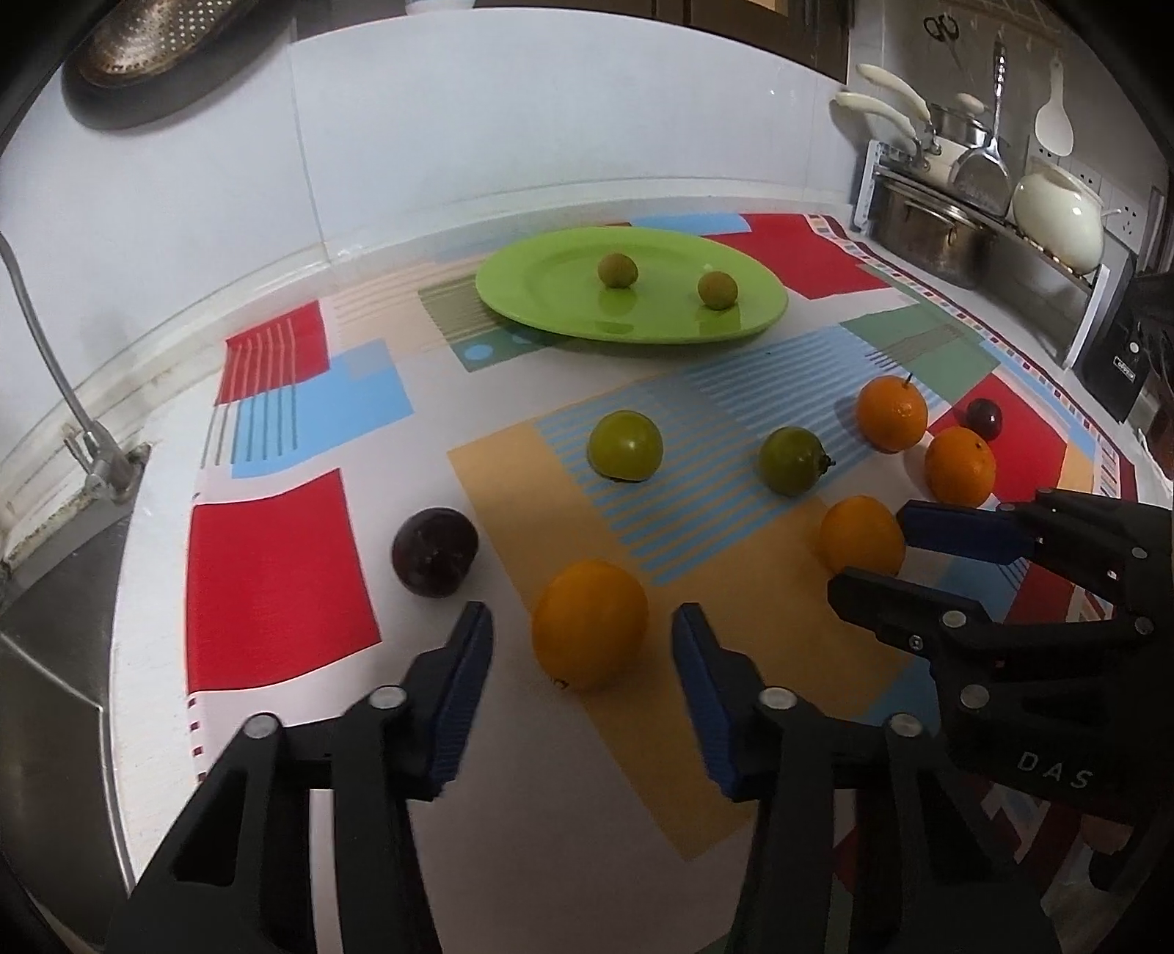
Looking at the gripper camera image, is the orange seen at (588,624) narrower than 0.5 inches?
No.
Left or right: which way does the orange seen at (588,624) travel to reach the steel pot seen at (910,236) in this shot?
right
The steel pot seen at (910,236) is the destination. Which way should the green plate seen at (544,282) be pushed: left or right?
right
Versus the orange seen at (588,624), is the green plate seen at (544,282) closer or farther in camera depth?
farther
